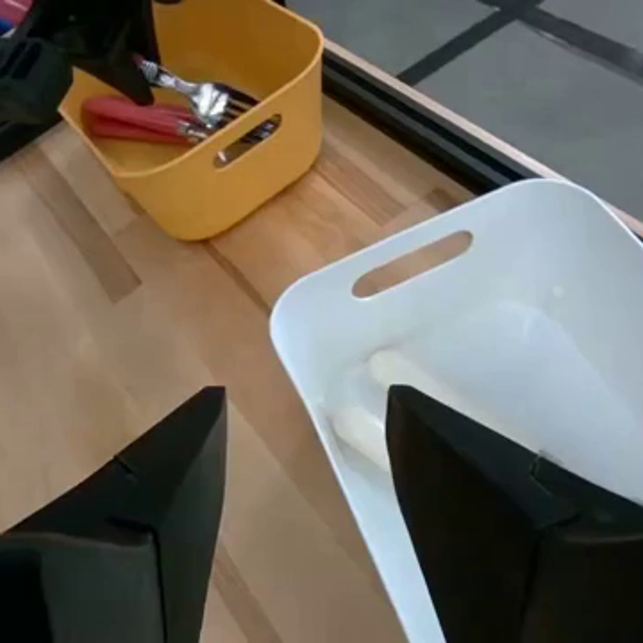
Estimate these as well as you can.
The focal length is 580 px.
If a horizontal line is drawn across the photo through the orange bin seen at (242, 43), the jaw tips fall below it.
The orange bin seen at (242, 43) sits 0.371m from the gripper's fingertips.
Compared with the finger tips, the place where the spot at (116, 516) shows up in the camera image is lower.
